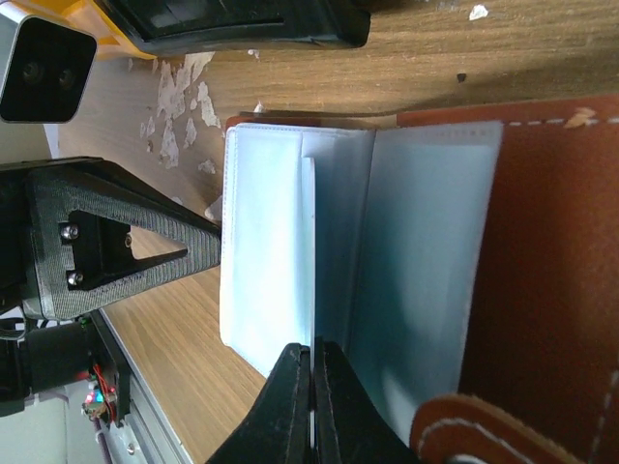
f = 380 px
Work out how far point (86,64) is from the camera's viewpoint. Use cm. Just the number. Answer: 16.9
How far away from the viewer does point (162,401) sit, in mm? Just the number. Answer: 276
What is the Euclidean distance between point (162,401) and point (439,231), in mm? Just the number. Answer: 266
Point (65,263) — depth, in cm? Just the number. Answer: 15.7
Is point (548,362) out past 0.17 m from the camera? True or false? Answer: False
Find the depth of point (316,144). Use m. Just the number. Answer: 0.114
